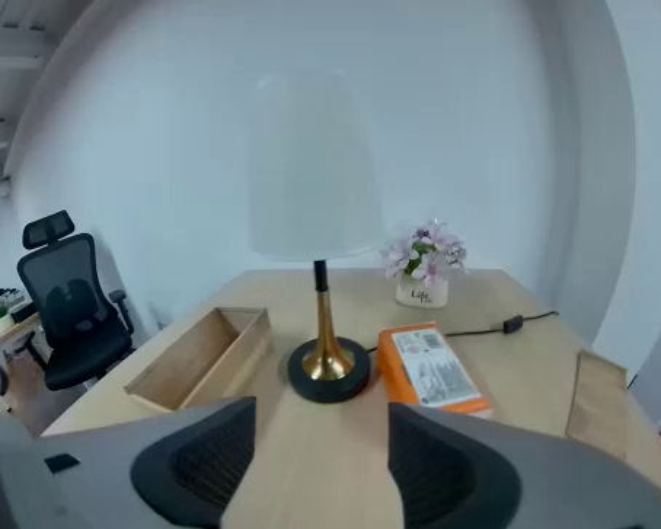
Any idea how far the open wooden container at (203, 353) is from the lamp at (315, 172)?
Approx. 345 mm.
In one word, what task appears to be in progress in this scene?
Tidying
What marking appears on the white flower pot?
Dark lettering reading "Life"
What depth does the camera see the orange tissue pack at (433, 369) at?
Approx. 214 mm.
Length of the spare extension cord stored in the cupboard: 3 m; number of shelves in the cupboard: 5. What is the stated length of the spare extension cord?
3 m
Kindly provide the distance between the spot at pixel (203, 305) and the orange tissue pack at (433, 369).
Approx. 605 mm.
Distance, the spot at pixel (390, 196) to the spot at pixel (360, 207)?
Approx. 520 mm.
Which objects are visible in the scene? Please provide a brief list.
Lamp, wooden box, orange pack, flowers, office chair, table
